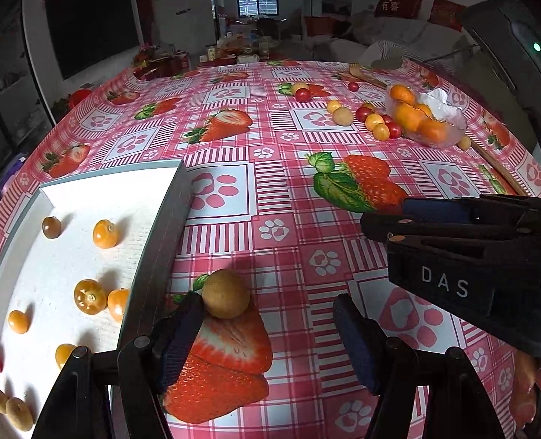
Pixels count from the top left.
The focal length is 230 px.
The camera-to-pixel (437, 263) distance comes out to 5.6 cm.
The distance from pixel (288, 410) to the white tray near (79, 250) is 19.3 cm.
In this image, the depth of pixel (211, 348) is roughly 10.6 cm.
